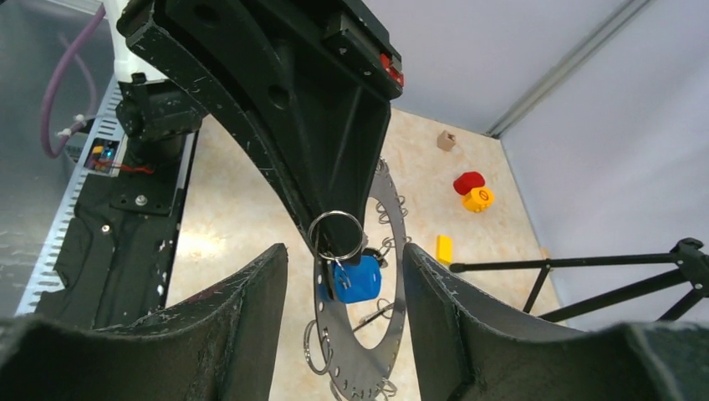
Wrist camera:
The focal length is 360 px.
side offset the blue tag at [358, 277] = right: 0.006 metres
